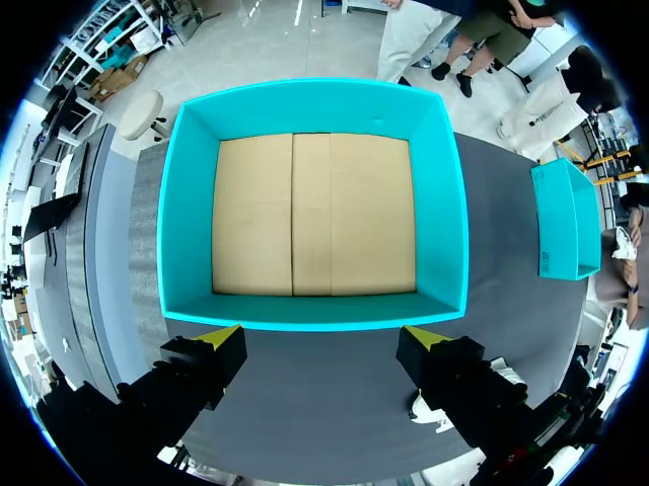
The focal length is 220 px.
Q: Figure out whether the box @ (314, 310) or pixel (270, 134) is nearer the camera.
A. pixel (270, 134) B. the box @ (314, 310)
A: B
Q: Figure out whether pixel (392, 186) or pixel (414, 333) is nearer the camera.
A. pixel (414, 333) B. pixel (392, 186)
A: A
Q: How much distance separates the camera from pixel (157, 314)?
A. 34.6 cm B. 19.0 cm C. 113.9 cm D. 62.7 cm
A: A
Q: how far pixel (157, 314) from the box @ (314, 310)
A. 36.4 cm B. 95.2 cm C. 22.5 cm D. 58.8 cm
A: A
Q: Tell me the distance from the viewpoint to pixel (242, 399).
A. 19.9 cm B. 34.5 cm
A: B
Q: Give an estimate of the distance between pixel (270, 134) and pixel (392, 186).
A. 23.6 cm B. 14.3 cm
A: A
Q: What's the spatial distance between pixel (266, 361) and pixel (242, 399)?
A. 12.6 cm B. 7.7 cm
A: A
